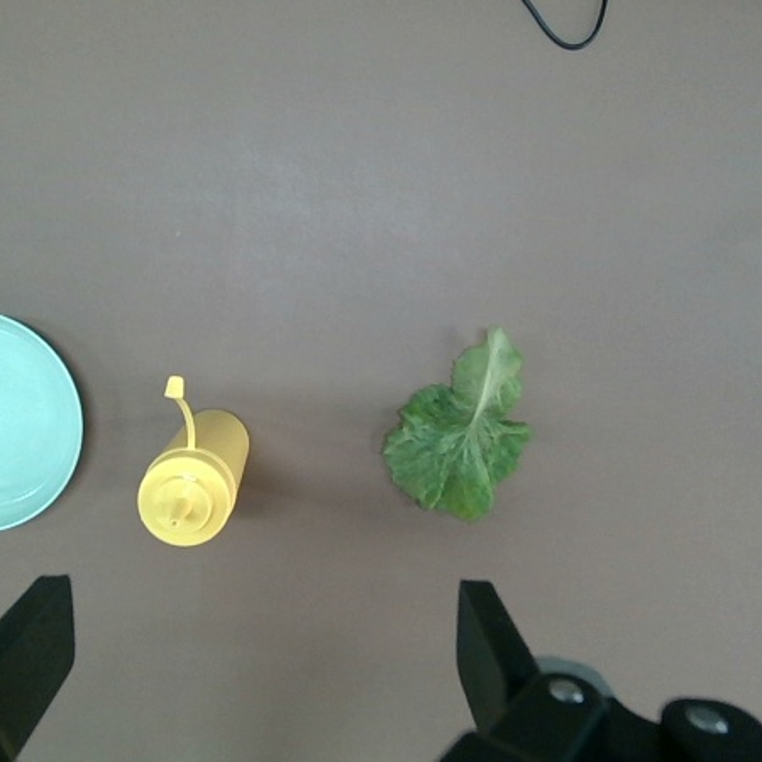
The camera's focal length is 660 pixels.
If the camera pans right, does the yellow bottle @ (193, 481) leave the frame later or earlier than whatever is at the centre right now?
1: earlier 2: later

1

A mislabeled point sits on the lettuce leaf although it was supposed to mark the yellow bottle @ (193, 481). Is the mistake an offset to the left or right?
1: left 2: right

2

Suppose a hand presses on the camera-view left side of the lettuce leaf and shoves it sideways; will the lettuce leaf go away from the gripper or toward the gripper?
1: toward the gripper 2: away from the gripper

2

